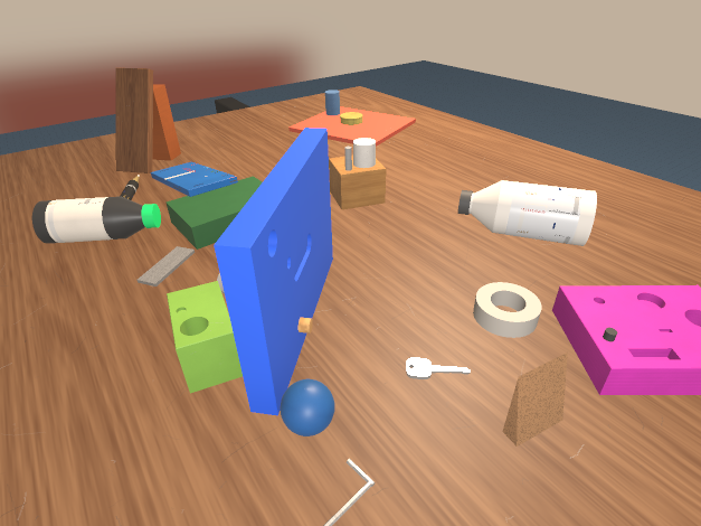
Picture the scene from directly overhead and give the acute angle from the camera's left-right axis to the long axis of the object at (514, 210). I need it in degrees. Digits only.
19
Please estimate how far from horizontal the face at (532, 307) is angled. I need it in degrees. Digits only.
0
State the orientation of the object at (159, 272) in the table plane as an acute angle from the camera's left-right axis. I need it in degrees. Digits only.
71
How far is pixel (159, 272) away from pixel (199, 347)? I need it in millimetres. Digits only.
191
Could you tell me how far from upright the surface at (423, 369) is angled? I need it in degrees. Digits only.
89
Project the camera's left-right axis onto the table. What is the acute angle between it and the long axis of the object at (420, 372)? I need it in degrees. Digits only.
6
